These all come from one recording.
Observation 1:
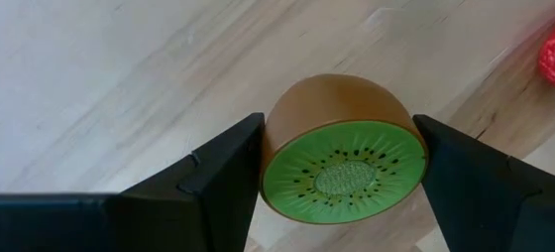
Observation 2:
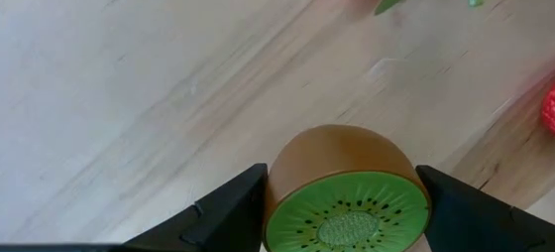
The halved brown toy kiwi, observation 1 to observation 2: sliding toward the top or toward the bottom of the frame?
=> toward the bottom
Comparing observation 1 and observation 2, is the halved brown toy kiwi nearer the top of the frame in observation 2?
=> no
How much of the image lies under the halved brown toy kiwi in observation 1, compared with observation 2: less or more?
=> more
